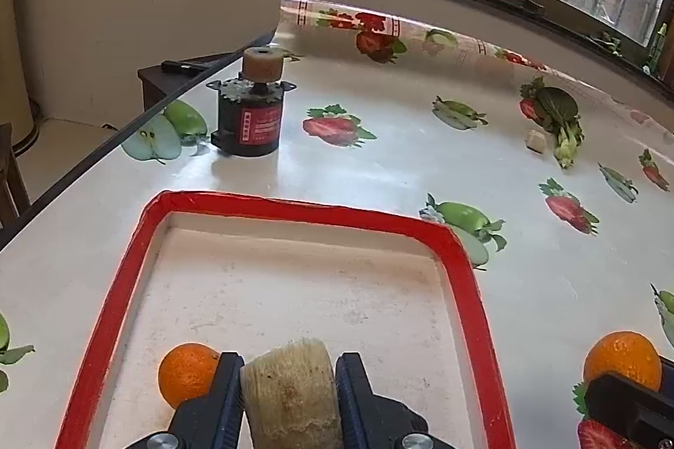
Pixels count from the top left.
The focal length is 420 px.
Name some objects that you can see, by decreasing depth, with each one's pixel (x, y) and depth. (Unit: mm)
1. small black object: [189, 68]; 1118 mm
2. green leafy vegetable: [556, 110]; 504 mm
3. small black object: [249, 113]; 326 mm

